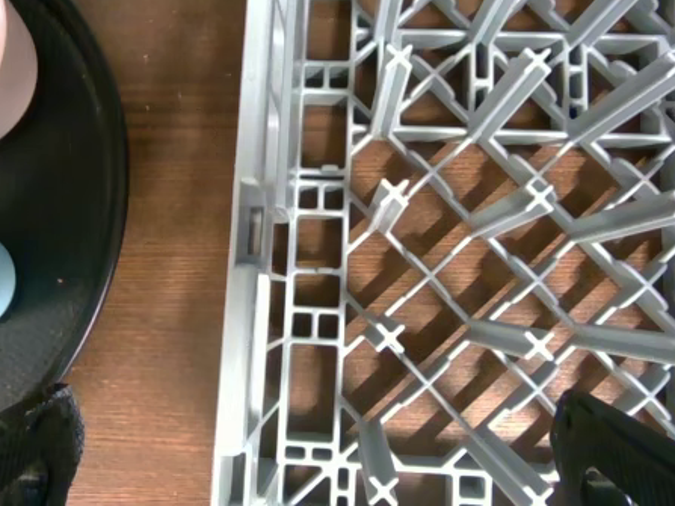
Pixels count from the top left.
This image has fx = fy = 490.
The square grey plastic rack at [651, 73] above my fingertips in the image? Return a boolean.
true
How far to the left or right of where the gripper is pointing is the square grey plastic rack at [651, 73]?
0.136 meters to the right
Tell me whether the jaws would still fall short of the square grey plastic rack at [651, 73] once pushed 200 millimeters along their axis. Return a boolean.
false
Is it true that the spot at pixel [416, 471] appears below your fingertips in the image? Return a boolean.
true
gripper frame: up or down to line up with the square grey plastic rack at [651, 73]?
up
